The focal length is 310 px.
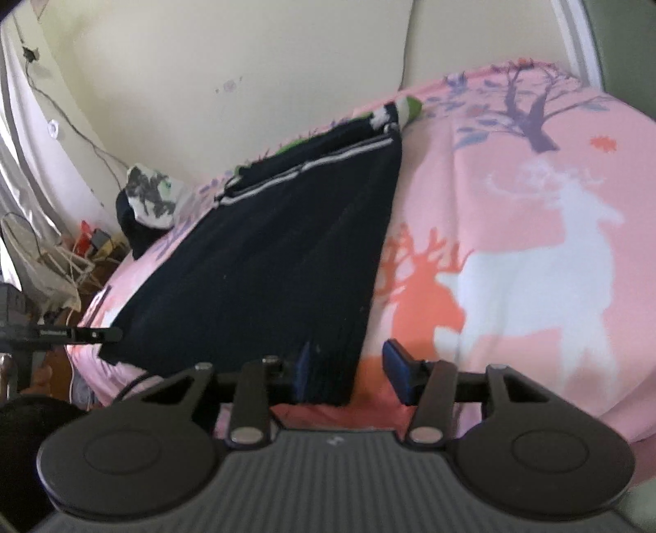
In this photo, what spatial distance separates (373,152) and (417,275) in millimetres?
212

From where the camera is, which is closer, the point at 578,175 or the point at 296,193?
the point at 578,175

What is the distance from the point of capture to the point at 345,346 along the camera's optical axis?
6.02 inches

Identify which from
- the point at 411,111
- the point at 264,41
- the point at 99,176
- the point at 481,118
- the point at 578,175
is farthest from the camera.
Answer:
the point at 99,176

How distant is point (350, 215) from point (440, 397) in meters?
0.195

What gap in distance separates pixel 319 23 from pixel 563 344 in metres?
0.691

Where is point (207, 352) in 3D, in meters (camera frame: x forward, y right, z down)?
(0.197, -0.092, 0.057)

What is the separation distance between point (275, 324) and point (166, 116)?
85.9 centimetres

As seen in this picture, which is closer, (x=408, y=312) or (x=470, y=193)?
(x=408, y=312)

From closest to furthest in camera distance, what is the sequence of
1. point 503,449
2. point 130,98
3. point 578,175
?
point 503,449 → point 578,175 → point 130,98

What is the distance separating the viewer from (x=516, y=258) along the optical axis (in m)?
0.149

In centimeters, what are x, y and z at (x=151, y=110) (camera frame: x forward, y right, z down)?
(70.1, -56.0, -48.6)

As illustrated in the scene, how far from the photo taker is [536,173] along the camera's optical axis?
0.610 ft

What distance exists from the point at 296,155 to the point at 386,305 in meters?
0.359

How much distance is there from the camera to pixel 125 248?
855mm

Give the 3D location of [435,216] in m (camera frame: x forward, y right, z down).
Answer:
(0.206, 0.069, -0.039)

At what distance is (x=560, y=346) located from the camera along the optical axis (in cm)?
10.6

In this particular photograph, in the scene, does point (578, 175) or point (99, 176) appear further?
point (99, 176)

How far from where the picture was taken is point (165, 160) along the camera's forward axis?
0.830m

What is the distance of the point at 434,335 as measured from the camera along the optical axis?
0.145m

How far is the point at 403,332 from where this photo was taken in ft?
0.510

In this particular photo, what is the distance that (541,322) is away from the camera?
0.387 ft

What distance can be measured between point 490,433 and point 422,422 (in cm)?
1.6
